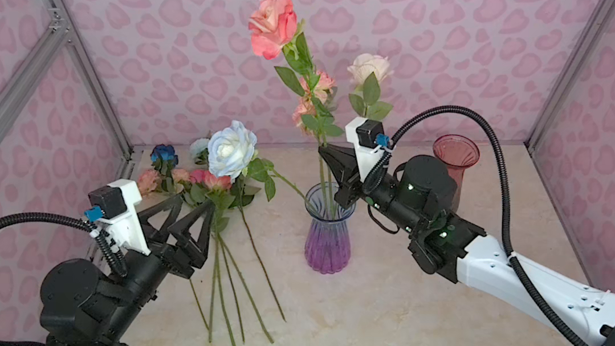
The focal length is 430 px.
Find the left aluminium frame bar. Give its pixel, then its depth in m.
(27, 74), 0.815 m
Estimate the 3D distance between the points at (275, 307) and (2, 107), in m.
0.639
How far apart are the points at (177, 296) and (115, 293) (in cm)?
53.2
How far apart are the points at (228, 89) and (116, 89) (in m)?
0.292
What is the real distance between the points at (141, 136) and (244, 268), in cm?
54.4
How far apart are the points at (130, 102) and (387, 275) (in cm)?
80.9
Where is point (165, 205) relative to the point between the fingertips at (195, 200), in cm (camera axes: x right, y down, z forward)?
-4.2, 0.7, 0.0
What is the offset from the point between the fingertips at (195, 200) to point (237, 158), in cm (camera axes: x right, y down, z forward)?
5.8, -5.9, 1.5
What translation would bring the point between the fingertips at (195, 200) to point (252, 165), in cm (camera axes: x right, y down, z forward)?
7.5, -5.1, 4.5
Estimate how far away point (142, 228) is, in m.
0.509
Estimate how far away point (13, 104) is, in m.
0.764
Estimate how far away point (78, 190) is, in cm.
104.8
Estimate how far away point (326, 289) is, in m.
0.956
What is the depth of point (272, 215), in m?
1.077
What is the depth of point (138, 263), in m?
0.519
